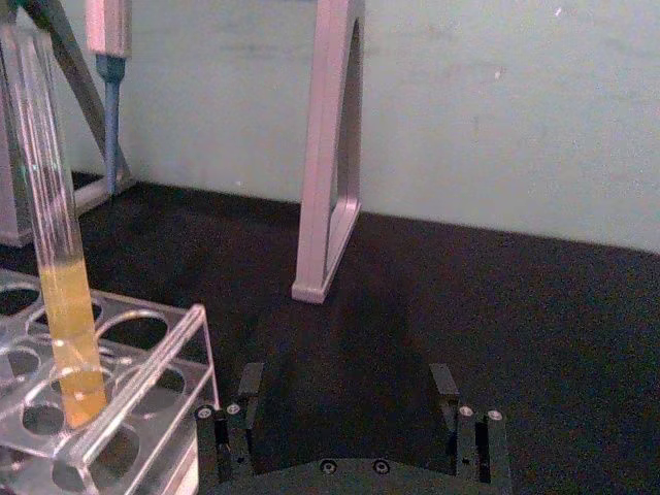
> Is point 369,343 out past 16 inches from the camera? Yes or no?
no
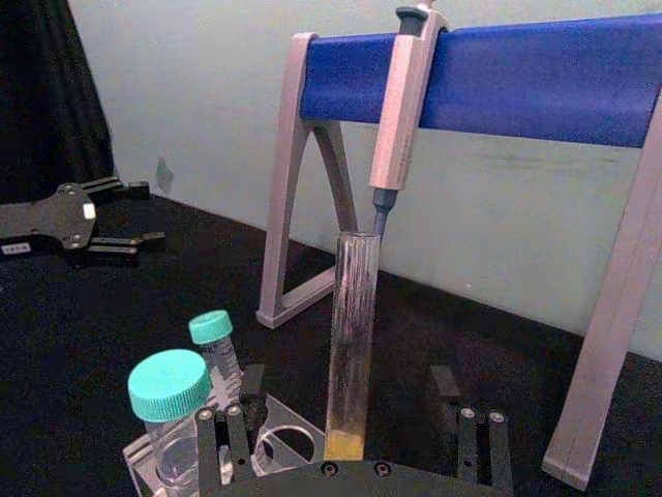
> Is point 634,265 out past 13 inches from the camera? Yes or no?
no
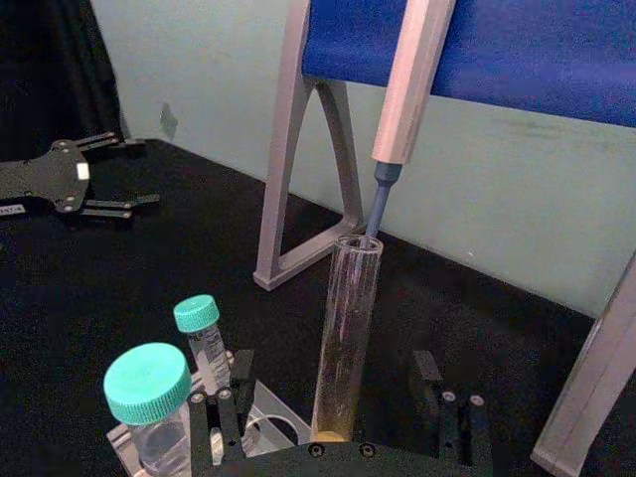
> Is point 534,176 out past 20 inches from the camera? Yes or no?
no
